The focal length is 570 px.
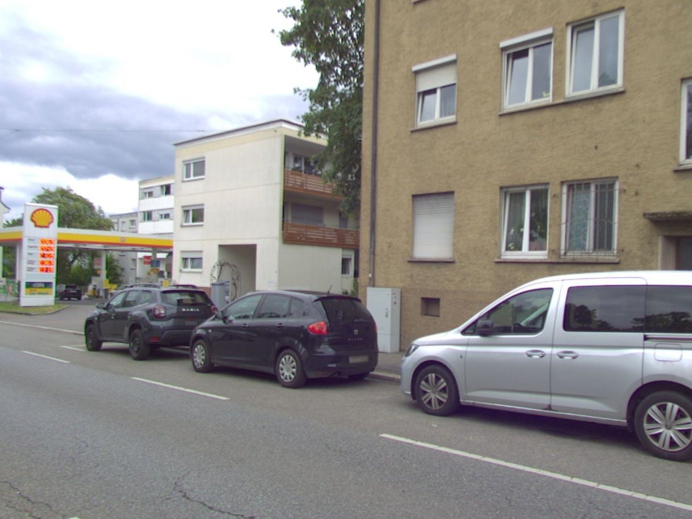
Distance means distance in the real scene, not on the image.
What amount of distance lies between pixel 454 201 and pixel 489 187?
94 cm

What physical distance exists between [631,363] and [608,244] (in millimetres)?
4939

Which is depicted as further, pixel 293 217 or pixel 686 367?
pixel 293 217

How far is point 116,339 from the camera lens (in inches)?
538

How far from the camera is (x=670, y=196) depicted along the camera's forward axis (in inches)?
345

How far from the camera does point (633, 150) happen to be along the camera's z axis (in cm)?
919

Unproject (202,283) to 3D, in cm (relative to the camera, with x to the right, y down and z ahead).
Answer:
(-825, 136, 3374)

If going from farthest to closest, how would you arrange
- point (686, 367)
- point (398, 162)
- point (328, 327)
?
1. point (398, 162)
2. point (328, 327)
3. point (686, 367)

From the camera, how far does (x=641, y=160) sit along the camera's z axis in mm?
9109

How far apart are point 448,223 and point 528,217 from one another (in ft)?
5.77

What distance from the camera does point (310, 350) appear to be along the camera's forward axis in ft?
29.1

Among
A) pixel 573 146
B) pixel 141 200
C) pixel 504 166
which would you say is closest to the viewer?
pixel 573 146

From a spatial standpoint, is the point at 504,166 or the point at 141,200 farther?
the point at 141,200

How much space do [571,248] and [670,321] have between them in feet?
16.9

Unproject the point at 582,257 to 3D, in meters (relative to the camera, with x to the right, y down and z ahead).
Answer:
(4.26, -0.03, 9.88)

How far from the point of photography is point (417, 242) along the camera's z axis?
12.6 m

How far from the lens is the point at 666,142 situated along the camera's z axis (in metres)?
8.85

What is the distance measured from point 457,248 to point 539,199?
1.91 m

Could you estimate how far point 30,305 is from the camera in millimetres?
34403

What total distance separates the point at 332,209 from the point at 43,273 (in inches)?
685

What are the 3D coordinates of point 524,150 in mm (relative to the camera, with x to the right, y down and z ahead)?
(3451, -2031, 10690)

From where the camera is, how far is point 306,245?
3019 cm

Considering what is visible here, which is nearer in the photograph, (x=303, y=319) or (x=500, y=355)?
(x=500, y=355)
